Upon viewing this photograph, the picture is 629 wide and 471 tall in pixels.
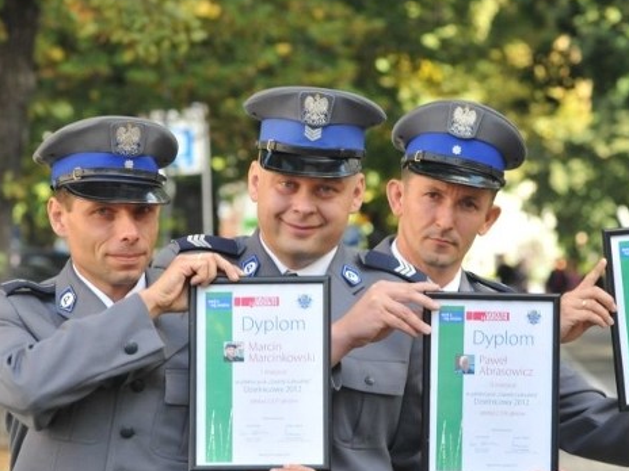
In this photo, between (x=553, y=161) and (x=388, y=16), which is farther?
(x=553, y=161)

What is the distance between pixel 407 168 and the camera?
25.3 ft

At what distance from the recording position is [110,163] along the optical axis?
7.05 m

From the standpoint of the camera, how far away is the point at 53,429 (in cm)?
680

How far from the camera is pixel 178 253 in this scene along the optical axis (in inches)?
283

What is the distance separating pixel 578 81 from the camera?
157 ft

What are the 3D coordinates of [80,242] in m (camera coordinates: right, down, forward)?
(-0.52, 0.02, 6.90)

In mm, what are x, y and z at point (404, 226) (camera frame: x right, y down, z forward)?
(221, -22, 7606)

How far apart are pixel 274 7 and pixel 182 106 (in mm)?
1519

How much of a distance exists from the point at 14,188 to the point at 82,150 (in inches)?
713

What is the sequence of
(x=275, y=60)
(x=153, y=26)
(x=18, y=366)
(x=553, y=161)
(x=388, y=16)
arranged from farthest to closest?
1. (x=553, y=161)
2. (x=388, y=16)
3. (x=275, y=60)
4. (x=153, y=26)
5. (x=18, y=366)

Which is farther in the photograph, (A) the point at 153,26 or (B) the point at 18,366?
(A) the point at 153,26

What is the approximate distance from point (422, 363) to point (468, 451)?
0.28 metres

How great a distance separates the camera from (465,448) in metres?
6.98

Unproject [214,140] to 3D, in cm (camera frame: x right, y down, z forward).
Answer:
(-111, -106, 3455)

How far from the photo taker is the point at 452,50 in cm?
4086

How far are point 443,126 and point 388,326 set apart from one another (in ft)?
4.33

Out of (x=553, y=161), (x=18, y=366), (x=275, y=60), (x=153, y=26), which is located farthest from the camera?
(x=553, y=161)

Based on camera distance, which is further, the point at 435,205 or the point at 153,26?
the point at 153,26

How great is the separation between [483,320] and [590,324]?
0.80 ft

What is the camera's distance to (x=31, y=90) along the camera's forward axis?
25473mm

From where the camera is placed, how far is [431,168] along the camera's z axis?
7583 mm

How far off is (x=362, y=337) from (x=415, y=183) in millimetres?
1026
